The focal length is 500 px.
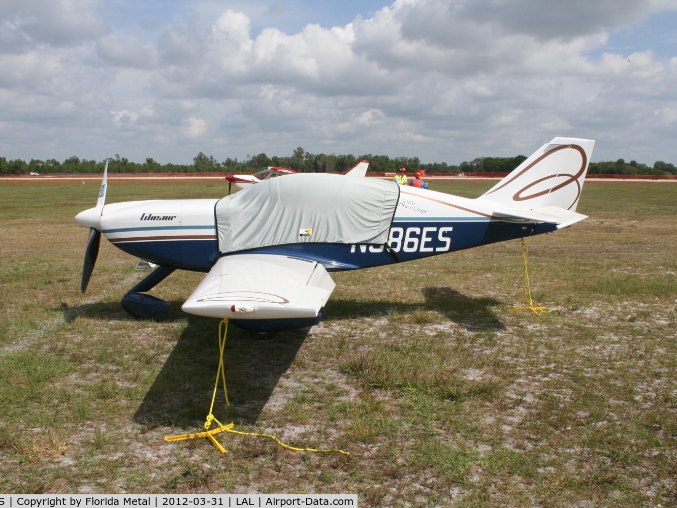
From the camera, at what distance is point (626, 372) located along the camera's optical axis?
5.02 m

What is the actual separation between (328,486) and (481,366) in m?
2.51

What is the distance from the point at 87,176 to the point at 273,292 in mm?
83901

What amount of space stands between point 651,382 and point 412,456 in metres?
2.73

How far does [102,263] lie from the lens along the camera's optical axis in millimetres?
10936

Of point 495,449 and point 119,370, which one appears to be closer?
point 495,449

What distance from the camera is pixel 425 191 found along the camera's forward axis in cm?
704

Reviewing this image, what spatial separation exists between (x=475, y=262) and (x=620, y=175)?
261 feet

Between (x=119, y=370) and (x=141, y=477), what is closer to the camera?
(x=141, y=477)

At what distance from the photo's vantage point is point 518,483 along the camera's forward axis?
10.9ft

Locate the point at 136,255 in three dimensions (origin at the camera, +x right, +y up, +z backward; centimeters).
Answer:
(-274, -2, -684)

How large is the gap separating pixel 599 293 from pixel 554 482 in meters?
5.48

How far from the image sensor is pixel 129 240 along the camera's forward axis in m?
6.66

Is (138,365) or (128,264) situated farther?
(128,264)

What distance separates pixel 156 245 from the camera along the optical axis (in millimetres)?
6623

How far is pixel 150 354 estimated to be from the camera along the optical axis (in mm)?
5590

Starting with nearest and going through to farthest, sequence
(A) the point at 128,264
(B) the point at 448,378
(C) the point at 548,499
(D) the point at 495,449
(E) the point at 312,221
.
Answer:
1. (C) the point at 548,499
2. (D) the point at 495,449
3. (B) the point at 448,378
4. (E) the point at 312,221
5. (A) the point at 128,264

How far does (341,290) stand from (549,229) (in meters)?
3.41

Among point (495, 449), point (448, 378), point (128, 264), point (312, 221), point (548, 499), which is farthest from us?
point (128, 264)

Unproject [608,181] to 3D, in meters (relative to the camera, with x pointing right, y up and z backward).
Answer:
(33.43, 9.01, -62.06)

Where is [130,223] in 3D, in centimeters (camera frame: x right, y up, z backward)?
(-274, 40, -663)

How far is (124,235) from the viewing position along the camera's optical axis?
21.8ft

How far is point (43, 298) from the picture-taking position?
25.9ft
